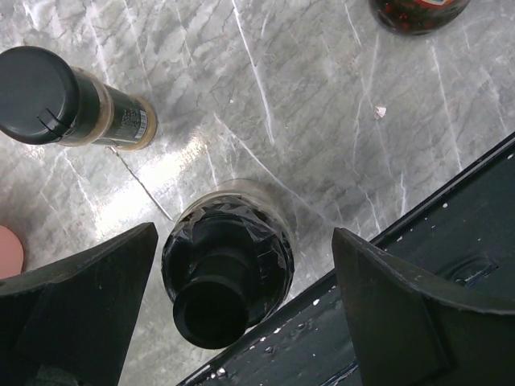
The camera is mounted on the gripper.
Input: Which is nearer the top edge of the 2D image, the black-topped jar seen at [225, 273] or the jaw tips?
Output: The jaw tips are nearer the top of the 2D image than the black-topped jar seen at [225, 273].
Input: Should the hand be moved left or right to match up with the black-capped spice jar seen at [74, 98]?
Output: Easy: left.
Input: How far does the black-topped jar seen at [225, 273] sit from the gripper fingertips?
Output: The fingertips are 4.4 cm from the black-topped jar seen at [225, 273].
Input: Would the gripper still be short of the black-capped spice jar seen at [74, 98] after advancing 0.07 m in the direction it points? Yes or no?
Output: no
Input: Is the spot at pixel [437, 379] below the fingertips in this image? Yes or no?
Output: Yes.
